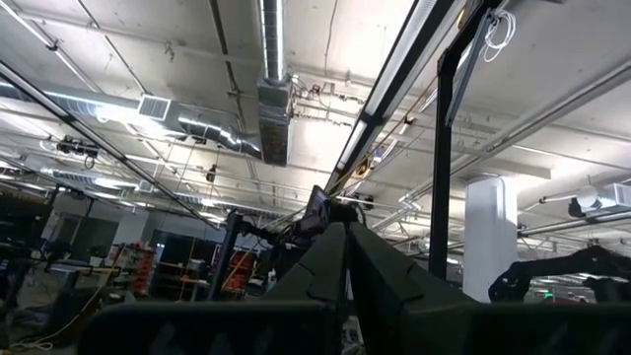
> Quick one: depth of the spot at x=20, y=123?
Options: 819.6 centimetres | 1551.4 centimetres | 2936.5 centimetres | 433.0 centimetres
433.0 centimetres
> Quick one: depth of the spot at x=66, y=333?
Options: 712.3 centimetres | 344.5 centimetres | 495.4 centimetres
344.5 centimetres
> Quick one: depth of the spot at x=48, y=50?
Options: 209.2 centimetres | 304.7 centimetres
304.7 centimetres
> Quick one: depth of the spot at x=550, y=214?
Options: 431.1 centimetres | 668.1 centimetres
431.1 centimetres
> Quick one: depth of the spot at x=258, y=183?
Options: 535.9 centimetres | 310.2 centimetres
535.9 centimetres
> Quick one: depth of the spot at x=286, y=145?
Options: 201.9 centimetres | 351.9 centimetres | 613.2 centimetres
351.9 centimetres
